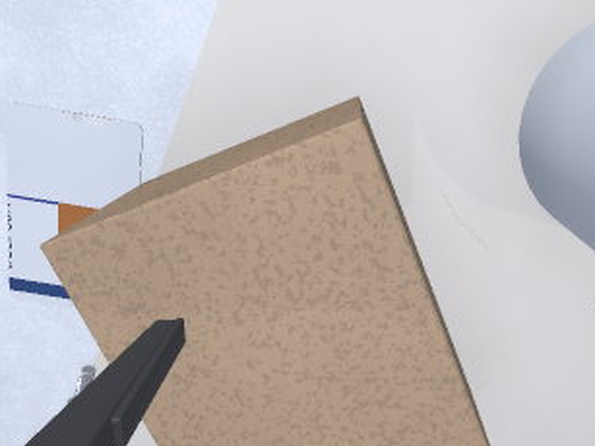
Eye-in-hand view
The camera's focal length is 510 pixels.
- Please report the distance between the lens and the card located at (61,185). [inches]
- 8.5 inches
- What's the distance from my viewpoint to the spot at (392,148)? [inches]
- 7.7 inches
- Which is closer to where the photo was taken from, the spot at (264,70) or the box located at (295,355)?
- the box located at (295,355)
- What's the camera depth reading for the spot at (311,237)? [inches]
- 5.2 inches
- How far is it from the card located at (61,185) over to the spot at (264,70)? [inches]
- 3.8 inches
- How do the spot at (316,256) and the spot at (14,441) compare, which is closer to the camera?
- the spot at (316,256)
